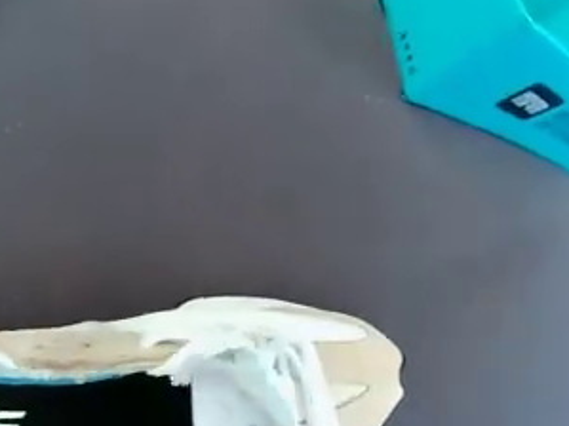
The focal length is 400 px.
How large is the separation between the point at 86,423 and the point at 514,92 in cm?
38.9

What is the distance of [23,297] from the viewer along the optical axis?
175 mm

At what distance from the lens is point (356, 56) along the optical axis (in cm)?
32.7

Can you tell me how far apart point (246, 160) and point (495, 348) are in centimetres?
26.5

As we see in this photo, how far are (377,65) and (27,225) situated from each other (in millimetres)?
297

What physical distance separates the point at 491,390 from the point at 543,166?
29.6 cm

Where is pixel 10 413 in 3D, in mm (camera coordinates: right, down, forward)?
(-120, 79, 127)

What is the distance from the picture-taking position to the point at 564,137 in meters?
0.372

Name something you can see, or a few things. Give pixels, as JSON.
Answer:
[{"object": "laces", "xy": [255, 364]}]

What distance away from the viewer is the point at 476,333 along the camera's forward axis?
30.0 cm

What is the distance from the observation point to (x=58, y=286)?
0.185 meters

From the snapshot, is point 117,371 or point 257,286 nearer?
point 117,371

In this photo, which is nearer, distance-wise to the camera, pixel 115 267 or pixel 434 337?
pixel 115 267

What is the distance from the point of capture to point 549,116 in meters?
0.336

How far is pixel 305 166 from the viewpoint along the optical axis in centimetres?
27.0

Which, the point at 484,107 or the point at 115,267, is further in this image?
the point at 484,107

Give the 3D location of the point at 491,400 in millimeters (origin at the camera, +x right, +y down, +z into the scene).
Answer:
(185, 157, 290)

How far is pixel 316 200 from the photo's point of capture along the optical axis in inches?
10.49
